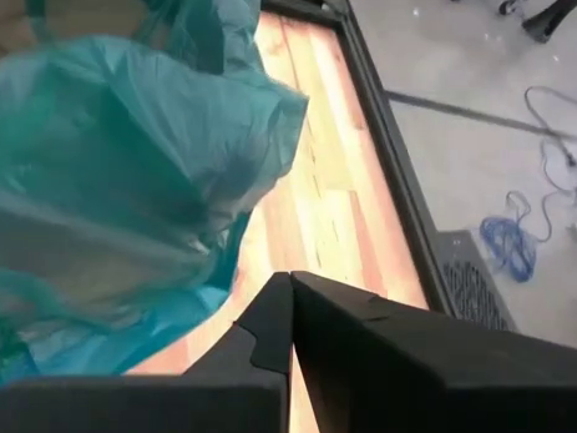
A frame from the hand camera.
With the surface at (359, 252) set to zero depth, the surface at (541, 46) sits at 286 centimeters.
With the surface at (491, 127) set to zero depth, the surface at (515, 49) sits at 72 centimeters.
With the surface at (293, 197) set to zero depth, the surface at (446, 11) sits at 248 centimeters.
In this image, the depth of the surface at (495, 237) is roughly 188 centimeters.
